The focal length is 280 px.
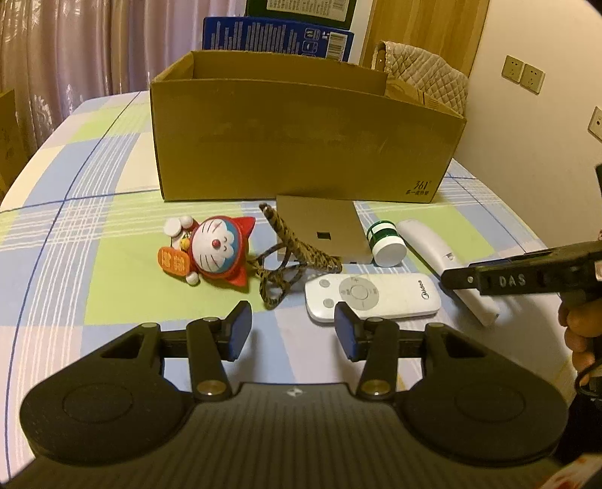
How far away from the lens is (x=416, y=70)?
0.684 m

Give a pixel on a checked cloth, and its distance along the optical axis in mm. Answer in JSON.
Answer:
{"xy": [112, 233], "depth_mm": 232}

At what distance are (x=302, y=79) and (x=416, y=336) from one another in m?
0.422

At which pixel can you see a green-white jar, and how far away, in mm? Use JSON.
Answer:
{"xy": [385, 245], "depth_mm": 233}

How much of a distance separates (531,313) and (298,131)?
32.3 centimetres

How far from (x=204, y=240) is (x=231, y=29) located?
41.2cm

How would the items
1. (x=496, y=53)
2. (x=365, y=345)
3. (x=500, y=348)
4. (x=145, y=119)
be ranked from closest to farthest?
(x=365, y=345) → (x=500, y=348) → (x=145, y=119) → (x=496, y=53)

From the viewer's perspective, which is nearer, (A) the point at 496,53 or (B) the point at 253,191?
(B) the point at 253,191

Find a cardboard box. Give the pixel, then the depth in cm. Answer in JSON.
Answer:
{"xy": [301, 138], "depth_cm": 25.4}

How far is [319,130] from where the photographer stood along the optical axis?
0.249 metres

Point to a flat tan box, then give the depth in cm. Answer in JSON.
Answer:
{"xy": [323, 229], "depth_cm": 26.7}

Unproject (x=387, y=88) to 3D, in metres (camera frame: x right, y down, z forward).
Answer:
(0.158, -0.256, 0.411)

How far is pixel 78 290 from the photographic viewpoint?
179mm

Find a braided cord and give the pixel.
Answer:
(297, 248)

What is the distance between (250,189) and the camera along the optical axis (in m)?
0.286

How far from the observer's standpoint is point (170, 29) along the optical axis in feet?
3.268

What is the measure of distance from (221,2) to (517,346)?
1591mm

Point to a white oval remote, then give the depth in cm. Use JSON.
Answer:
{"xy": [372, 296], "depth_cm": 20.5}

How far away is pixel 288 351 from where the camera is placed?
18.1 centimetres

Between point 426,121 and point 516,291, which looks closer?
point 516,291

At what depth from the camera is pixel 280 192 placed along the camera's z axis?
297mm

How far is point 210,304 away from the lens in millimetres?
198

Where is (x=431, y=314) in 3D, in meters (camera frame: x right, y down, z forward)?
(0.119, 0.065, 0.217)
